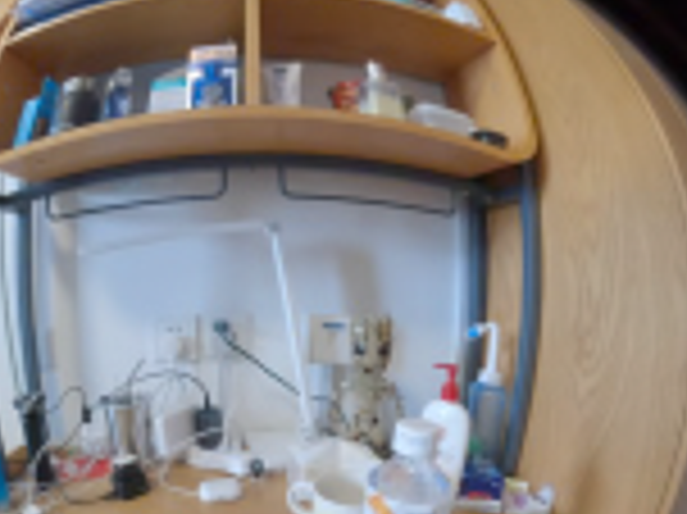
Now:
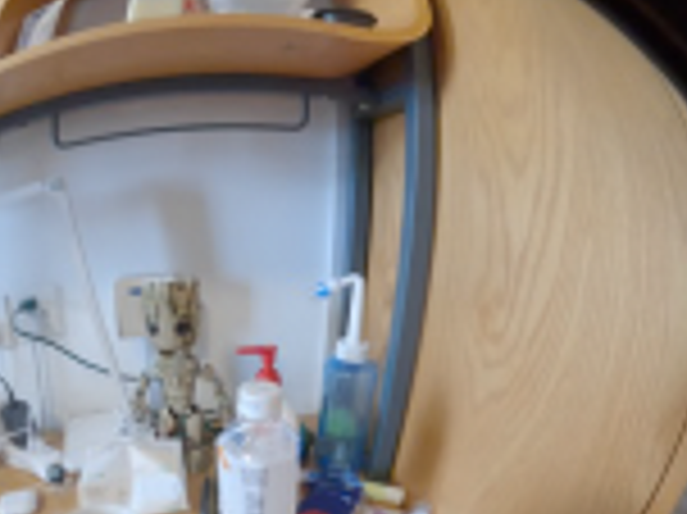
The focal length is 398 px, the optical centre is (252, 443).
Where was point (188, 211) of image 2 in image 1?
[360, 268]
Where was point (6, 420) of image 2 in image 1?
[198, 422]
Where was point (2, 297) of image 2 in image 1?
[193, 316]
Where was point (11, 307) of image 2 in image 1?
[202, 326]
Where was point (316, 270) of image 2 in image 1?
[448, 320]
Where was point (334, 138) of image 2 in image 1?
[458, 220]
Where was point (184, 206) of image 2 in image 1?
[356, 263]
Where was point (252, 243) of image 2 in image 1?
[405, 298]
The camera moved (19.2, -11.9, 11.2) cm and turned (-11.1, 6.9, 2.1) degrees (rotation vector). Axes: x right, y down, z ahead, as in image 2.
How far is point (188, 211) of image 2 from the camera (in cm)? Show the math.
In image 1: (360, 268)
Lens distortion: too large to triangulate
Depth by eye ≈ 47.8 cm
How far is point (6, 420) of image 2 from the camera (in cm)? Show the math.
In image 1: (198, 422)
Lens distortion: too large to triangulate
Depth by eye ≈ 50.2 cm
